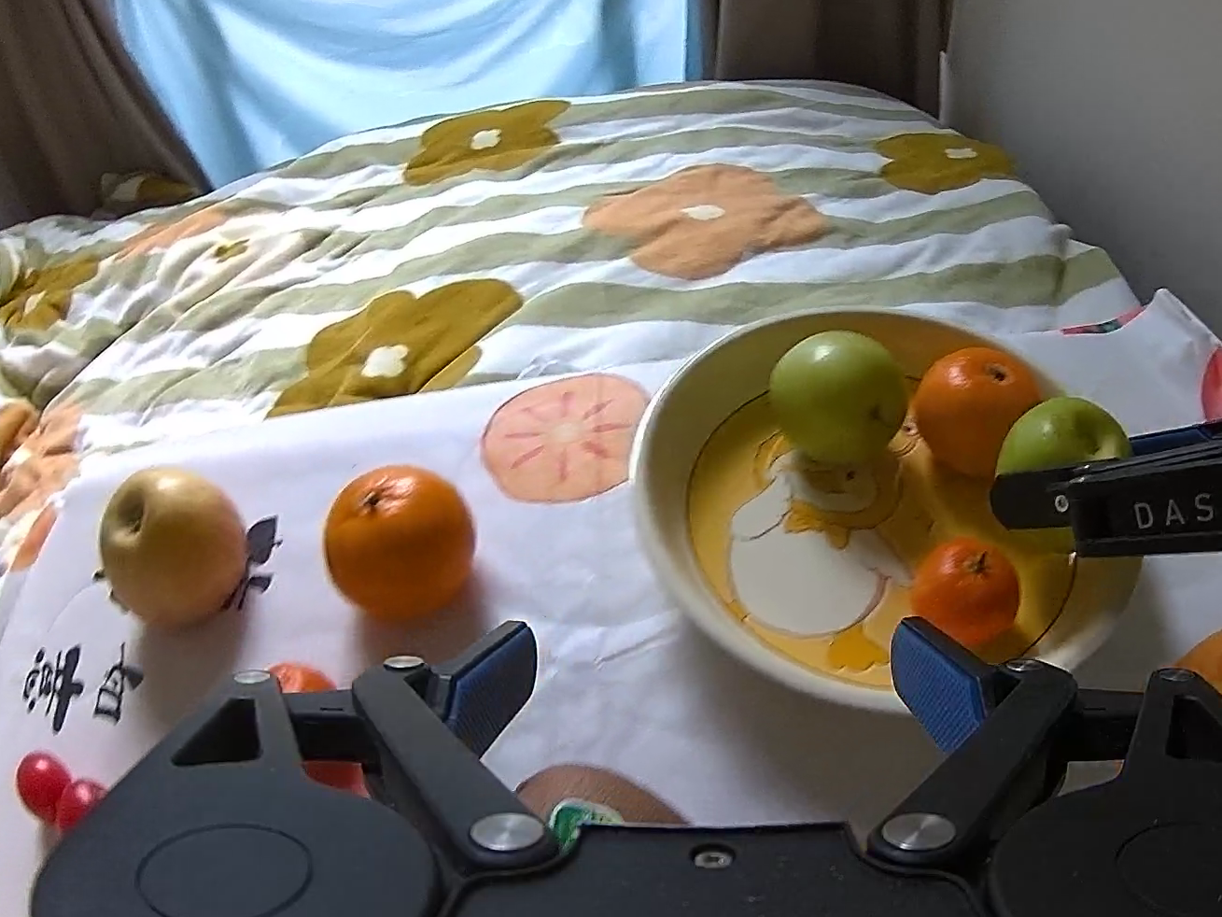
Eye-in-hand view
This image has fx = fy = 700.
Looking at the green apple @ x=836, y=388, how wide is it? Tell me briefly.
Approximately 5.3 cm.
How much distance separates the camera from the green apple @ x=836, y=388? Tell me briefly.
Maybe 26.0 cm.
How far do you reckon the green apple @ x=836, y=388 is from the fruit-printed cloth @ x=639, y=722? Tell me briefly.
Close to 14.1 cm.
